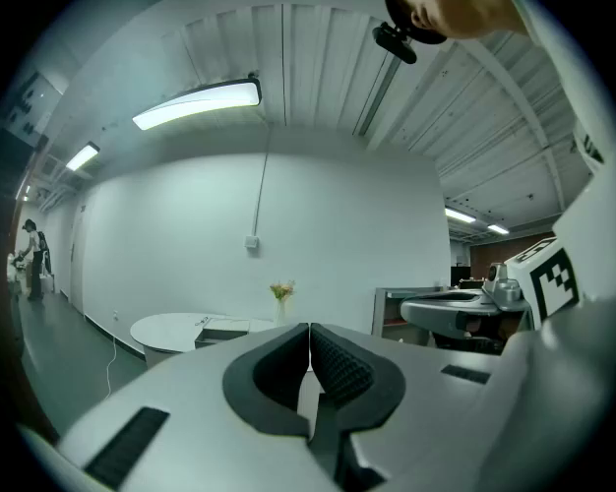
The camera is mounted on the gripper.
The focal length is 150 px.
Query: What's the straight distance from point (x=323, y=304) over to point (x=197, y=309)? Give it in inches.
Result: about 40.6 inches
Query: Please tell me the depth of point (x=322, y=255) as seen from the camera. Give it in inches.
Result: about 45.1 inches
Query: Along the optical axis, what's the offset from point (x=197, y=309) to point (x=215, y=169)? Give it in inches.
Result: about 6.8 inches
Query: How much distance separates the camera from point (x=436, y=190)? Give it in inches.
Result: about 53.8 inches
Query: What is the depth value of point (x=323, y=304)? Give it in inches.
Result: about 43.1 inches
